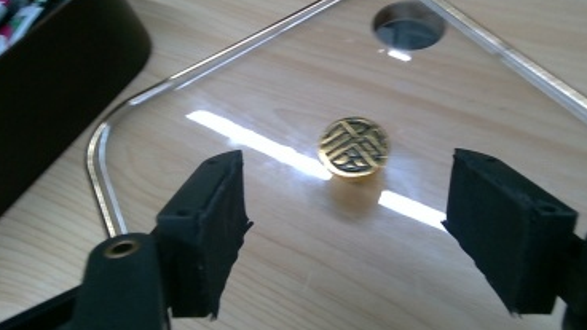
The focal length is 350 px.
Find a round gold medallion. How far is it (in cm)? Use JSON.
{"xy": [353, 141], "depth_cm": 16.3}
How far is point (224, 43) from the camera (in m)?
0.251
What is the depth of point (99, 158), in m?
0.210
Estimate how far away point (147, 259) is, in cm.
6.1
